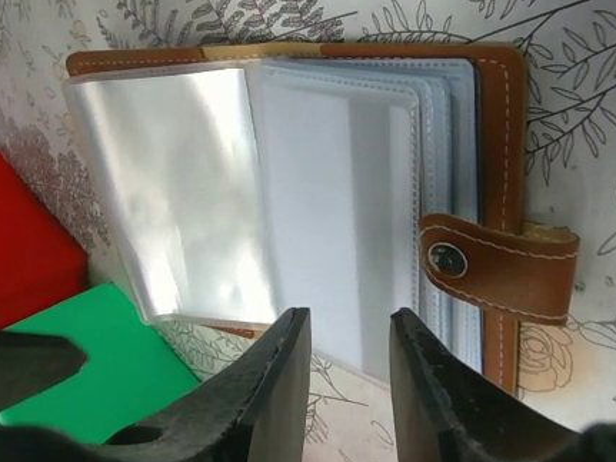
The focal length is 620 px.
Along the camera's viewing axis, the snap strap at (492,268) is 0.135 m out.
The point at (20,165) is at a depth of 0.359 m.
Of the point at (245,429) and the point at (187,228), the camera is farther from the point at (187,228).
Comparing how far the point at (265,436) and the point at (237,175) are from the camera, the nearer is the point at (265,436).
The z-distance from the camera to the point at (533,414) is 0.079 m.
